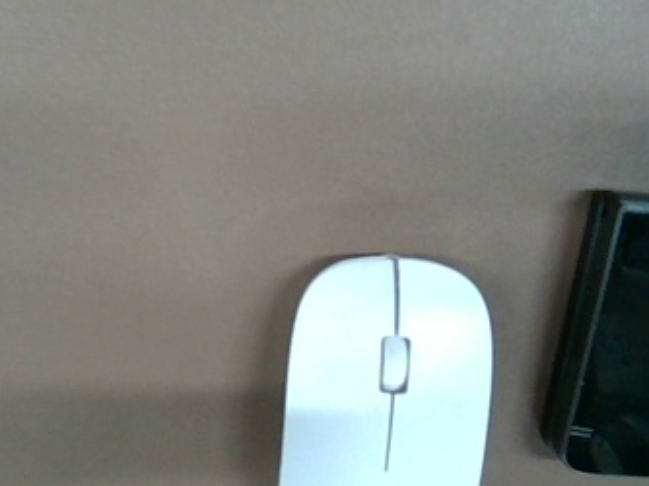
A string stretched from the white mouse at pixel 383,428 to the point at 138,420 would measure 73 millimeters.
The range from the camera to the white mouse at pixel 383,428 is 205 millimeters.
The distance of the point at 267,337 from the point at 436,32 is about 96 millimeters.
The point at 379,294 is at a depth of 205 millimeters.
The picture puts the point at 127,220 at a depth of 206 millimeters.
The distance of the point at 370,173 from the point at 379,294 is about 34 millimeters.
